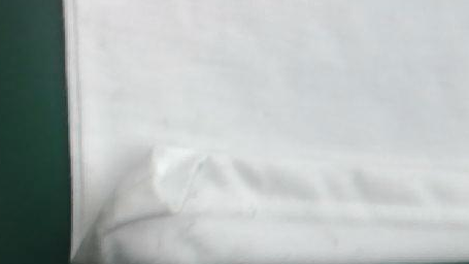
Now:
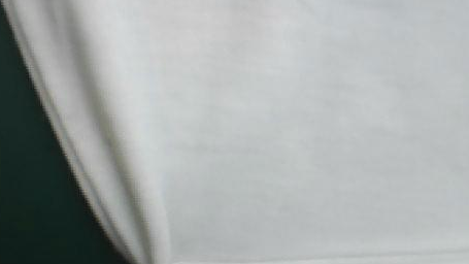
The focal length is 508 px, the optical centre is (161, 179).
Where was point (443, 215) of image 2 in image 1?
[359, 143]
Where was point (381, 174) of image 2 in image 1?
[316, 109]
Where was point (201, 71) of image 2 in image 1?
[203, 27]
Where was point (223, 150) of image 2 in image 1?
[215, 77]
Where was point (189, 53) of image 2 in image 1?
[196, 16]
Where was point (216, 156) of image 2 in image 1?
[211, 80]
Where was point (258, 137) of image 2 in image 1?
[237, 73]
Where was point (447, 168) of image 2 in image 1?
[359, 111]
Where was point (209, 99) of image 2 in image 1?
[207, 45]
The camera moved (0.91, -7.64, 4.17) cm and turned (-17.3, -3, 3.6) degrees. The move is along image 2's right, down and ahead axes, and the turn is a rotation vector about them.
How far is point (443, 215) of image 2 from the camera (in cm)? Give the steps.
In image 1: (359, 143)
Lens distortion: small
Without the rotation = (359, 143) rotated by (17.3, 3, -3.6) degrees = (399, -37)
Parallax in y = -37 - 215 = -252 px
Pixels from centre = -37 - 179 = -216 px
Depth = (focal length × move down - pixels from centre × move ahead) / parallax = (508 × (-7.64) - (-216) × 4.17) / (-252) = (-3881.12 - (-900.72)) / (-252) = -2980.4 / (-252) = 11.8 cm
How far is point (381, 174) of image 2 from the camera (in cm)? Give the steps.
In image 1: (316, 109)
Lens distortion: small
Without the rotation = (316, 109) rotated by (17.3, 3, -3.6) degrees = (352, -75)
Parallax in y = -75 - 174 = -249 px
Pixels from centre = -75 - 179 = -254 px
Depth = (focal length × move down - pixels from centre × move ahead) / parallax = (508 × (-7.64) - (-254) × 4.17) / (-249) = (-3881.12 - (-1059.18)) / (-249) = -2821.94 / (-249) = 11.3 cm
